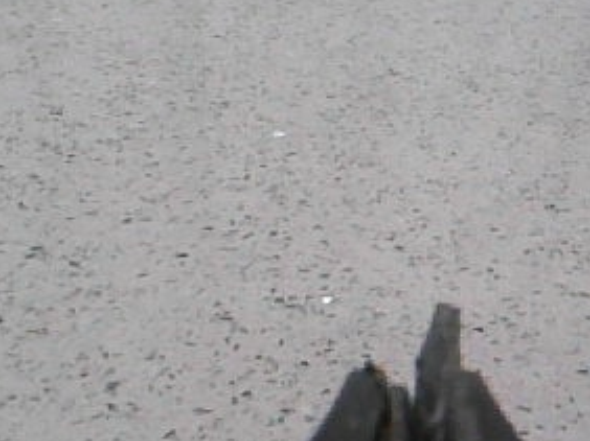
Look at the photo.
Can you tell if pixel 308,151 is closer to the camera than pixel 296,237? No
Estimate the real-world distance between pixel 339,199 and pixel 549,237. (Unit: centimetres) Tell me briefly. Measured point to point, pixel 339,199 and pixel 549,237 are 5.9cm apart.
Pixel 419,67 or pixel 339,199: which one is nearer the camera? Use a full sentence. In the comparison between pixel 419,67 and pixel 339,199, the closer to the camera is pixel 339,199.
Between pixel 296,237 and pixel 245,143, how far is it (centimetres)? Tell me briefly. distance from pixel 245,143 to pixel 296,237 is roughly 5.4cm
From where this photo was taken, how far away is pixel 139,308 (centimetres)? Use a full sentence. The distance between the camera and pixel 139,308 comes out to 24.1cm.
Next: pixel 549,237 or pixel 245,143, which is closer to the camera? Use a full sentence. Comparing how far pixel 549,237 and pixel 245,143 are from the camera, the nearer is pixel 549,237.
How much is the distance from pixel 308,151 to pixel 139,308 (centimetres)? Use a full sentence. In the real scene, pixel 308,151 and pixel 139,308 are separated by 8.9cm, point to point.
